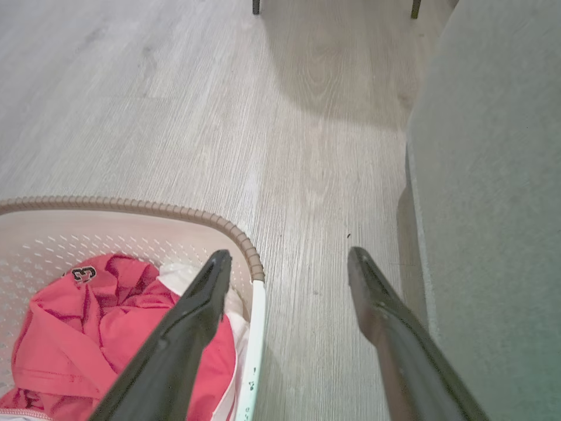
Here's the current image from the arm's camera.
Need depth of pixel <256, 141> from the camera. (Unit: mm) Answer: 490 millimetres
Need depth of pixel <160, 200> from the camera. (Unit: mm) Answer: 438 millimetres
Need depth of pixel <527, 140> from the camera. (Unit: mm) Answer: 157 millimetres
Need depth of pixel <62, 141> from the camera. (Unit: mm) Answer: 513 millimetres
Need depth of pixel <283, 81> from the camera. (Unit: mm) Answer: 567 millimetres
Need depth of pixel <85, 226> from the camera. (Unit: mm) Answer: 285 millimetres
